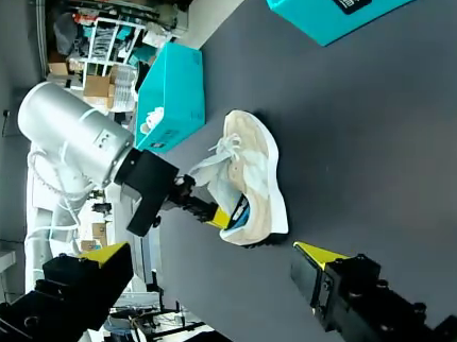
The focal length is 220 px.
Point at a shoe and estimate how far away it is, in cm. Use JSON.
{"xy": [238, 174], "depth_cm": 38.6}
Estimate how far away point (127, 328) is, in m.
2.004
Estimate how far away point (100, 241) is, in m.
3.837
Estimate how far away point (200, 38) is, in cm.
254.3
